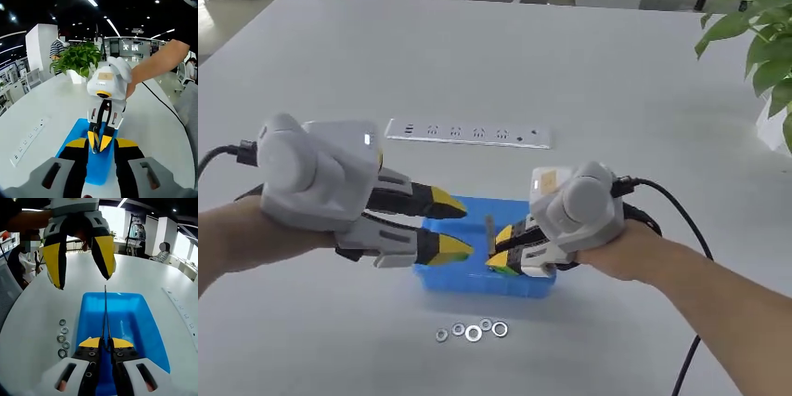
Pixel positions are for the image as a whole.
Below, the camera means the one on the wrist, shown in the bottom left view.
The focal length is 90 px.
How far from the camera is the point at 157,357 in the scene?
83 mm

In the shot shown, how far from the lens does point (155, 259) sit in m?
1.446

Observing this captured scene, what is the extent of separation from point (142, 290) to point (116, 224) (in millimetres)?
3931

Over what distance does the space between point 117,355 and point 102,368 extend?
76 mm

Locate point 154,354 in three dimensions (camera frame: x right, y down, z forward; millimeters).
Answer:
(83, 89, 91)

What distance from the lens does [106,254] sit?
7.3cm

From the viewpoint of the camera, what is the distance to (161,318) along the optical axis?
0.592 feet

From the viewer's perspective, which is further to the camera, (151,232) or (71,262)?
(151,232)

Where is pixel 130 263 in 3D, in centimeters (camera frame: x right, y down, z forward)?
(18.8, -20.6, 47.7)

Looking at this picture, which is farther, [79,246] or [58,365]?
[79,246]

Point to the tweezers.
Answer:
(105, 315)

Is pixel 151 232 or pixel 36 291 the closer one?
pixel 36 291

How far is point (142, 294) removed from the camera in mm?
252

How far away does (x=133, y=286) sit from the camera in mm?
284

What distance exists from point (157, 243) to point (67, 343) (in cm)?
452.0

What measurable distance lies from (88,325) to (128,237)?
183.6cm

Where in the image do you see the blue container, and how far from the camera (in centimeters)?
[139,322], 15.8 centimeters

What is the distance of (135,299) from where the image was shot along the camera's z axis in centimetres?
17.2

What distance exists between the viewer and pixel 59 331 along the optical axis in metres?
0.155
